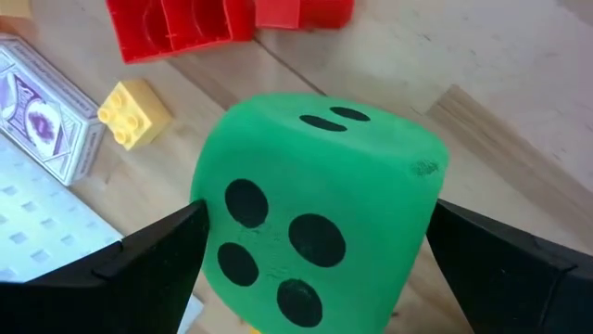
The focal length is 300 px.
Would the purple-backed playing card at <51, 97> be cut away before the middle if you cropped the photo bit by bit from its right side?
no
Were the purple-backed playing card at <51, 97> moved across to the gripper's other side, would it appear right of the gripper in the image?
yes
